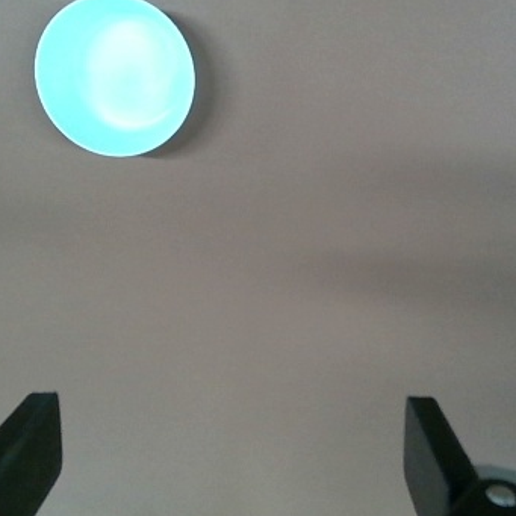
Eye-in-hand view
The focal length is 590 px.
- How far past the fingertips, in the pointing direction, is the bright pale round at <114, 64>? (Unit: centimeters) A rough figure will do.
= 32
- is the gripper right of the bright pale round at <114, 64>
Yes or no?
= yes
